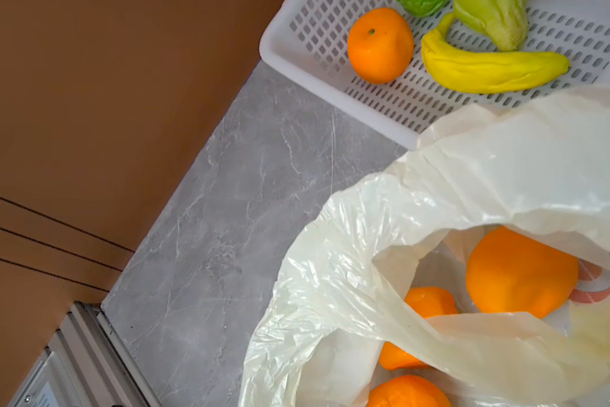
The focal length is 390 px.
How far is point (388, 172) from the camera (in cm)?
14.1
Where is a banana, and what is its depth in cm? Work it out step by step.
Location: (471, 72)
Opposite edges: (422, 39), (540, 85)
Size in pixels = √((540 - 422)² + (85 - 39)²) = 127 px
True size ≈ 13.3 cm
Depth = focal length · true size / size in pixels = 390 · 13.3 / 127 = 40.8 cm
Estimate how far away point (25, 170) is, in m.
0.505
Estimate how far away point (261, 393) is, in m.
0.223
